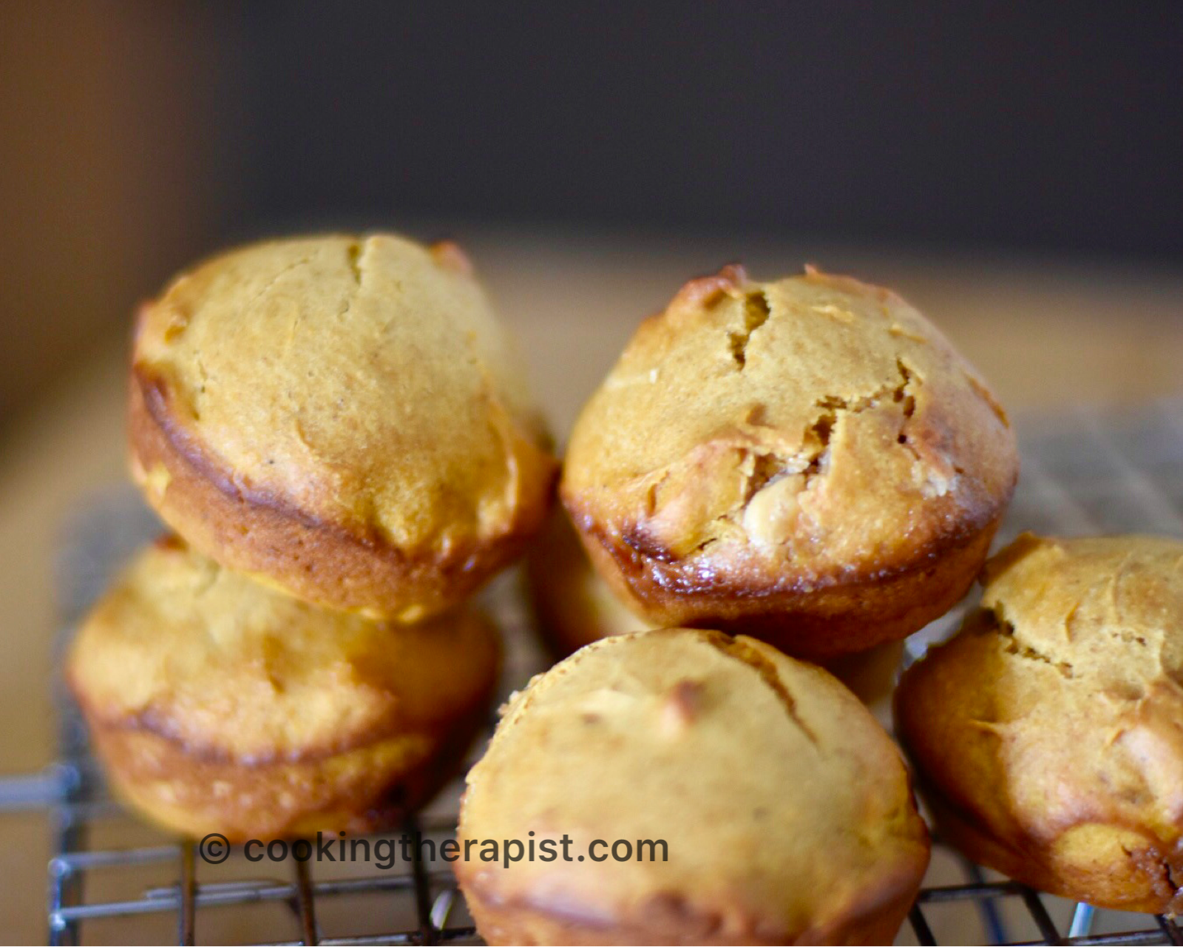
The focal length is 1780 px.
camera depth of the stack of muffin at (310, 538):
278 millimeters
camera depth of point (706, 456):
266 millimeters
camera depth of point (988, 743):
269 millimeters
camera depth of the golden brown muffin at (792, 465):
265 millimeters
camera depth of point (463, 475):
282 millimeters
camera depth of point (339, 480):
274 millimeters
